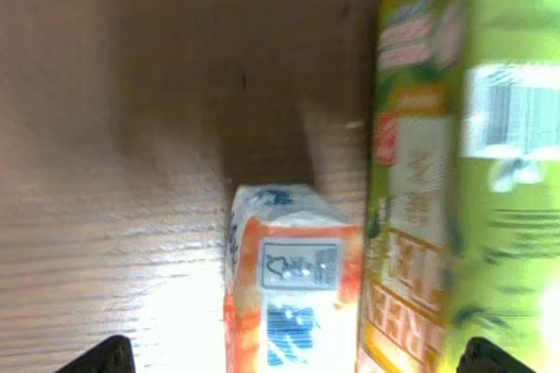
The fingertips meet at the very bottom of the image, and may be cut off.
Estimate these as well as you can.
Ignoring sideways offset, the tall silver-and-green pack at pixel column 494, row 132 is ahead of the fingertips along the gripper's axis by 24 mm.
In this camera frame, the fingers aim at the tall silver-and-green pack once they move up.
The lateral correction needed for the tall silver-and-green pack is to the right.
